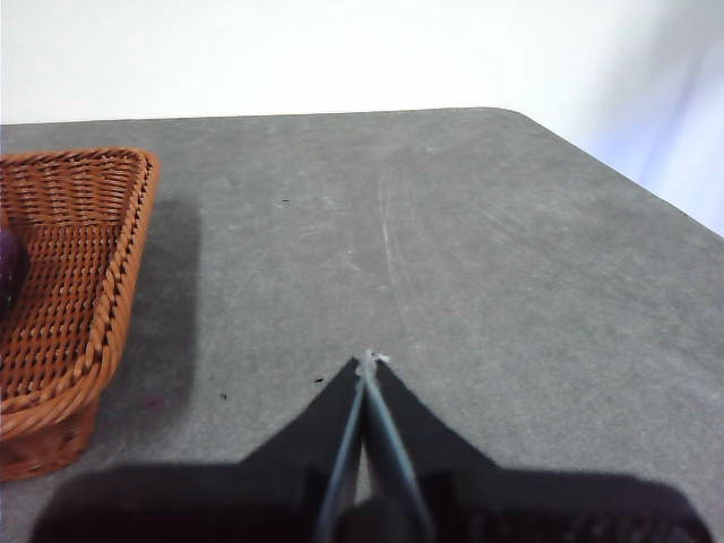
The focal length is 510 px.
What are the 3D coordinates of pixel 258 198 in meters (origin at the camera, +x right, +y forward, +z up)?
(-0.111, 0.502, 0.070)

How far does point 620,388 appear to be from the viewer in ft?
1.004

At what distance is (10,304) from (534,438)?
0.319 meters

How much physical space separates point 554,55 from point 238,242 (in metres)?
0.574

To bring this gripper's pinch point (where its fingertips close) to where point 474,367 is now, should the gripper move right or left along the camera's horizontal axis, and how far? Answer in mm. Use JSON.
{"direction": "right", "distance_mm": 63}

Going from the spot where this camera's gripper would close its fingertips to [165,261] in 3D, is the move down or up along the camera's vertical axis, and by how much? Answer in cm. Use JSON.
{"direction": "up", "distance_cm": 3.6}

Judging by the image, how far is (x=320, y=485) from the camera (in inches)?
2.71

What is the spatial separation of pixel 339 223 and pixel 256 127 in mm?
296

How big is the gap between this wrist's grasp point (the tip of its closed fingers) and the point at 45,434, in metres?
0.180

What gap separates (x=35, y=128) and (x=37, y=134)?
0.028 metres

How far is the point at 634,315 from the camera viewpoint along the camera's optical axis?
367 millimetres

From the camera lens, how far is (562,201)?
1.717 feet

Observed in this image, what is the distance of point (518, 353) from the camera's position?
1.075 feet

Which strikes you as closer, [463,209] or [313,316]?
[313,316]

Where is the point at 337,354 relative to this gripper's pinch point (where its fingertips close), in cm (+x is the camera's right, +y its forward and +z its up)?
(-2.2, 19.6, -2.4)

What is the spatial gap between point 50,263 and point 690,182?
99.7cm

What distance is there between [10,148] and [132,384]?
0.447 m

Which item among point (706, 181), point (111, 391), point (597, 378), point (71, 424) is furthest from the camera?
point (706, 181)

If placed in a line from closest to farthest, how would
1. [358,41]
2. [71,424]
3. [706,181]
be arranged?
1. [71,424]
2. [358,41]
3. [706,181]

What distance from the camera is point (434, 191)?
53.3 cm

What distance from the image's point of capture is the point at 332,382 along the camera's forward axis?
0.111 metres

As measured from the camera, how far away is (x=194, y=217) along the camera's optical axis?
46.2 centimetres

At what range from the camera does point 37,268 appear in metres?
0.359

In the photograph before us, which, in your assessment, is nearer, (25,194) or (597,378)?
(597,378)

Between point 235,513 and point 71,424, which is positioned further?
point 71,424

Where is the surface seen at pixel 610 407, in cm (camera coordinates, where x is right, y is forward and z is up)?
(13.6, 29.2, -7.9)

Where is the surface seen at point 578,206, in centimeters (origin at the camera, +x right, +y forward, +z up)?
(21.0, 51.7, 6.4)
